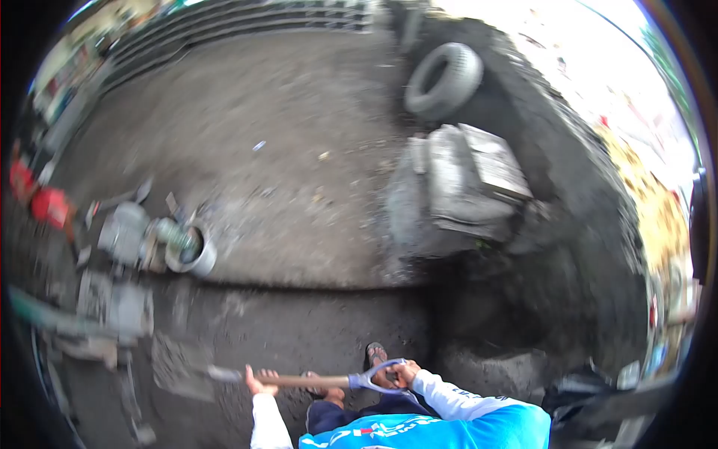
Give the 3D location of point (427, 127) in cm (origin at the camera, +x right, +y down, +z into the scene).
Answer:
(52.4, -72.7, 152.0)

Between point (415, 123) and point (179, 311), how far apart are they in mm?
2091

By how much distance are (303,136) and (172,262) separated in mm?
1248

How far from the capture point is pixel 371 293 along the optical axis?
135.4cm

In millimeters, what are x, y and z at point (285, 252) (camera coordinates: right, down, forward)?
(-374, 139, 1176)

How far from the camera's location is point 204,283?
1.185 m

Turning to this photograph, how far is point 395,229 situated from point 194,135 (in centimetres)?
171.8

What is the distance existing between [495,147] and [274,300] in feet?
4.851

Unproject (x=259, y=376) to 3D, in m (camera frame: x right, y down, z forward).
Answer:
(-0.304, 0.473, 0.565)

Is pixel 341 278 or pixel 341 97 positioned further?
pixel 341 97

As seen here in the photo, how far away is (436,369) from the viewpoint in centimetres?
96.1

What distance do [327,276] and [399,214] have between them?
0.513 metres

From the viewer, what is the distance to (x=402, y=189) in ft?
4.329

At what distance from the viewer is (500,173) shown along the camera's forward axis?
0.869 m

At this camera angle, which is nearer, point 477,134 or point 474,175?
point 474,175

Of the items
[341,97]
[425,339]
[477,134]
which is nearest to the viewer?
[477,134]

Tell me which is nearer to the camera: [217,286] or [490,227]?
[490,227]

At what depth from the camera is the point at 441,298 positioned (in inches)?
48.58

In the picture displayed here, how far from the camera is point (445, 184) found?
0.942 meters

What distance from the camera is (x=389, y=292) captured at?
1340 millimetres

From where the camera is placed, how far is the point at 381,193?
138.2cm

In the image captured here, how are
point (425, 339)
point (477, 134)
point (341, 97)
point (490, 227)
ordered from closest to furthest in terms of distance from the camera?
point (490, 227)
point (477, 134)
point (425, 339)
point (341, 97)

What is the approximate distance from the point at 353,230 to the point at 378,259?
8.38 inches
